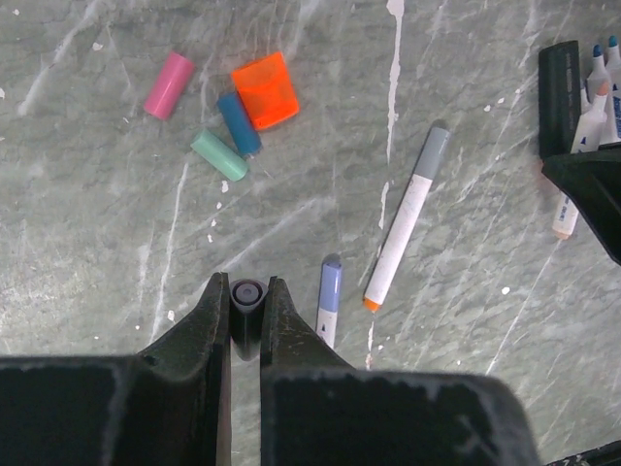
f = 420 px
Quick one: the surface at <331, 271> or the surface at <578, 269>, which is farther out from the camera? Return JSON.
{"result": "surface at <578, 269>"}
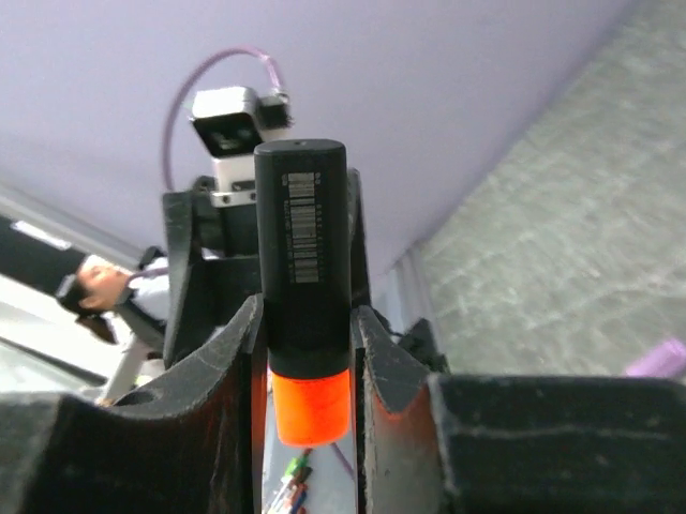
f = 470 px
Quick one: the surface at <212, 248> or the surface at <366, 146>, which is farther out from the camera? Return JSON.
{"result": "surface at <366, 146>"}
